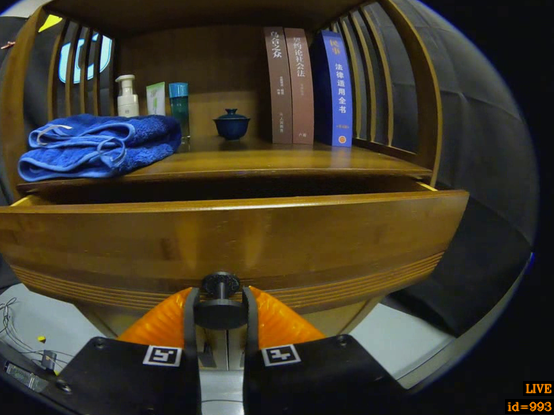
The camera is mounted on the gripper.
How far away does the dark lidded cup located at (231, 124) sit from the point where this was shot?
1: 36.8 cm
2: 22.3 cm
1
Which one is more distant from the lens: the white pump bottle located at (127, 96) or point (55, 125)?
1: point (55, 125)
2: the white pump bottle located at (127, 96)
2
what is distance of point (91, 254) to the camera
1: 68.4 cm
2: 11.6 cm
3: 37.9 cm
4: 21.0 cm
2
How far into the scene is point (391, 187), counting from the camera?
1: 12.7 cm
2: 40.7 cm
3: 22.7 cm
3
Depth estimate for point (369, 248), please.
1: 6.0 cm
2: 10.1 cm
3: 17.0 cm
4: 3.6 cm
3
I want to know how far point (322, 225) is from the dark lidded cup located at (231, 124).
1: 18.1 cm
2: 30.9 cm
2
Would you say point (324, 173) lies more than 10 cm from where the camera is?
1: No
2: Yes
2
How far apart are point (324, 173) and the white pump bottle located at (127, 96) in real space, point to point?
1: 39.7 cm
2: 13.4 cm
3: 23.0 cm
1
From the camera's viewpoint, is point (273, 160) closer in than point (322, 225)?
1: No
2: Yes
1
